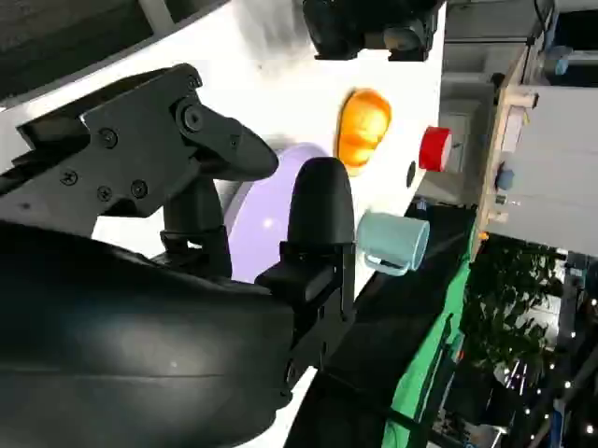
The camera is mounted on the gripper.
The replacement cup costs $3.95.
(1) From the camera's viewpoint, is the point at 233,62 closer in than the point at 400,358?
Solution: yes
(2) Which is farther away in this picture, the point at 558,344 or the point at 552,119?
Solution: The point at 558,344 is the farther one.
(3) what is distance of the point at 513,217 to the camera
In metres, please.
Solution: That's 2.37 m.
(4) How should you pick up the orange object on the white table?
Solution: Grip it gently from both sides
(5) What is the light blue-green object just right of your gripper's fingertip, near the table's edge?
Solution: A mug
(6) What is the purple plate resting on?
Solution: The purple plate is resting on the white table.
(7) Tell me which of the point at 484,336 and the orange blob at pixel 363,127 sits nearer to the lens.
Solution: The orange blob at pixel 363,127 is nearer the lens.
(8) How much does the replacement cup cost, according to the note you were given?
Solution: The replacement cup costs $3.95.
